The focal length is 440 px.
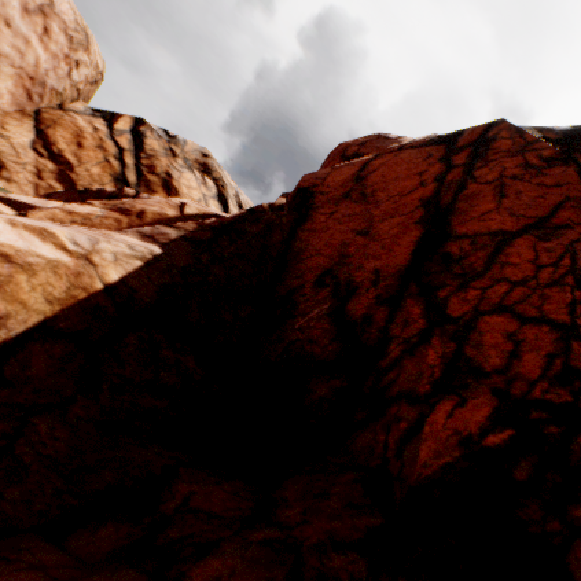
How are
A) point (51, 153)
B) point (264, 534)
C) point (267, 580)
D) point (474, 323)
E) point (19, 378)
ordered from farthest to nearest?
point (51, 153) > point (474, 323) > point (19, 378) > point (264, 534) > point (267, 580)

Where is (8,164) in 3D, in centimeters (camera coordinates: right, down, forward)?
(-1854, -826, 2822)

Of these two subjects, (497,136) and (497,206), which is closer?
(497,206)

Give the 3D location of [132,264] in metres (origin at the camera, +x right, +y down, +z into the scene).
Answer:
(-3.30, -0.53, 8.99)

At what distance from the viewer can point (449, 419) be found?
290 inches

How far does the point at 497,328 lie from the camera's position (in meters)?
8.28

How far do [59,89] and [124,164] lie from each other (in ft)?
25.3

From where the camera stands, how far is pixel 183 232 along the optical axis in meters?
11.5

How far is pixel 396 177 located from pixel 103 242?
326 inches

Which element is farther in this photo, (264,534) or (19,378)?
(19,378)

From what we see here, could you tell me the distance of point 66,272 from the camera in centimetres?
764

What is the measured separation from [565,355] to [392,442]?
10.2ft

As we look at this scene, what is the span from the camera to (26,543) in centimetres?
487

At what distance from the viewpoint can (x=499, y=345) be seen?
8.05m

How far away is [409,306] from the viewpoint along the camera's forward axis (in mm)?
9635

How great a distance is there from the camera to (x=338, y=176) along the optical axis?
46.3 feet

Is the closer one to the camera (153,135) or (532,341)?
(532,341)

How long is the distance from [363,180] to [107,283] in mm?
8359

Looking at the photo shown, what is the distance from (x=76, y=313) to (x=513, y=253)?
8.62m

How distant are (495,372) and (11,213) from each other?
13.2m

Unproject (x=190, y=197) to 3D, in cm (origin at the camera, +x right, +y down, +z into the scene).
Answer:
(-828, -756, 3588)

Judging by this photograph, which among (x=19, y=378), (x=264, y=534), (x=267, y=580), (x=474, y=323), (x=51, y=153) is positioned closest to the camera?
(x=267, y=580)

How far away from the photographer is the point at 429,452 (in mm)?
7107
